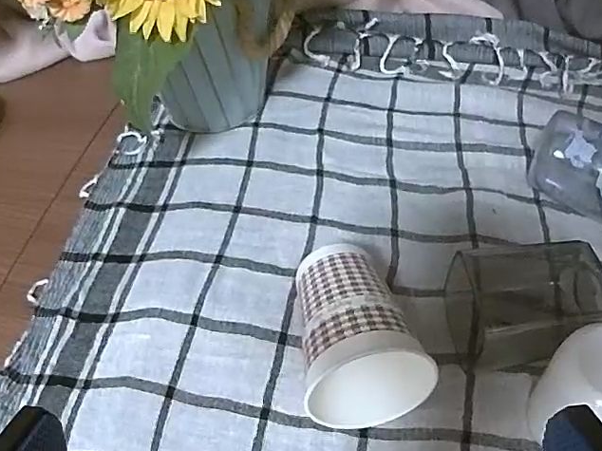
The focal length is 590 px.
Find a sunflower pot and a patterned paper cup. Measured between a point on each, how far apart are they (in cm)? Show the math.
Sunflower pot: pixel (217, 86), depth: about 48.2 cm
Patterned paper cup: pixel (370, 373), depth: about 29.9 cm
Difference in the image plane: about 22.9 cm
Depth difference = 48.2 - 29.9 = 18.3 cm
Total distance = sqrt(difference in the image plane^2 + depth difference^2) = sqrt(22.9^2 + 18.3^2) = 29.3 cm
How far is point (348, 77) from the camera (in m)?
0.569
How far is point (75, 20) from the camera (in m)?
0.351
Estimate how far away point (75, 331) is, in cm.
38.3
